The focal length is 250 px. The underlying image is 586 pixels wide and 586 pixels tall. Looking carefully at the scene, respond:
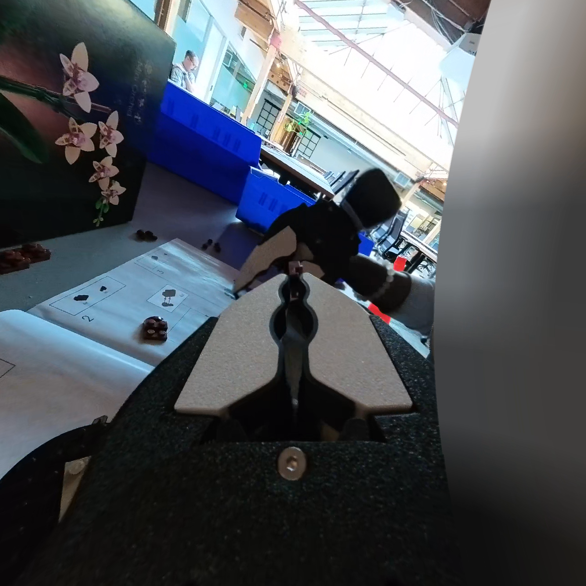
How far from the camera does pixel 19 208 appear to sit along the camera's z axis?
0.183 meters

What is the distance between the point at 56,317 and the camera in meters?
0.168

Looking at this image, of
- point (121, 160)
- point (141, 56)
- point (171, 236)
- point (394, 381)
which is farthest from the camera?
point (171, 236)

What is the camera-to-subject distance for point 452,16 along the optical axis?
9.771ft

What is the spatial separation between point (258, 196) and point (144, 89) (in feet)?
0.900

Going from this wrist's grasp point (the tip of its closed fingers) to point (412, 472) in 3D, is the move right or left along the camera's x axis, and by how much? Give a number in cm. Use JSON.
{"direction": "right", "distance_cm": 2.3}

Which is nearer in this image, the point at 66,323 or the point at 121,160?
the point at 66,323

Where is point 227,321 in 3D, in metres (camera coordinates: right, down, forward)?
(-0.025, 0.011, 0.094)

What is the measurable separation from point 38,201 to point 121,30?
0.464 ft

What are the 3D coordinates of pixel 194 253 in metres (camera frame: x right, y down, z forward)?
(-0.132, -0.053, 0.329)

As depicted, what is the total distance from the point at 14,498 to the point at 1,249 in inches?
7.17

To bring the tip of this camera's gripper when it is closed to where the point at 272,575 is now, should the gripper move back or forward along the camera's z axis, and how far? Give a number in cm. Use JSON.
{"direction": "back", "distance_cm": 10.7}

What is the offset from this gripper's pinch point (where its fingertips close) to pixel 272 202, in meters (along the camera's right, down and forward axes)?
(-0.042, -0.171, 0.345)

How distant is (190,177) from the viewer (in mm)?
570

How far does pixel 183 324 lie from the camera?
221 mm

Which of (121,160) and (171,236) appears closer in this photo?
(121,160)

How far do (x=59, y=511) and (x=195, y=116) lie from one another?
2.022 feet

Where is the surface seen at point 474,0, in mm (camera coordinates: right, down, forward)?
(2075, -3342, 2812)

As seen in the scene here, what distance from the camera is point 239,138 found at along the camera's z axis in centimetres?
54.1

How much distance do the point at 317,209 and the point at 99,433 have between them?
0.252m

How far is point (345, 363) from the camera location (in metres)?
0.076

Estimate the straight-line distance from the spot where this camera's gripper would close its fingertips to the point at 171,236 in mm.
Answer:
260

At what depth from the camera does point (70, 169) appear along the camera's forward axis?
20.1cm

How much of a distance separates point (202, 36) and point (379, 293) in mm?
6715

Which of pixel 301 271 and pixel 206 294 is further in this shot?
pixel 206 294

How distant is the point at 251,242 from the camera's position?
1.545 ft

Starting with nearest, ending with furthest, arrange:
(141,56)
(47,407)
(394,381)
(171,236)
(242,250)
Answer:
(394,381), (47,407), (141,56), (171,236), (242,250)
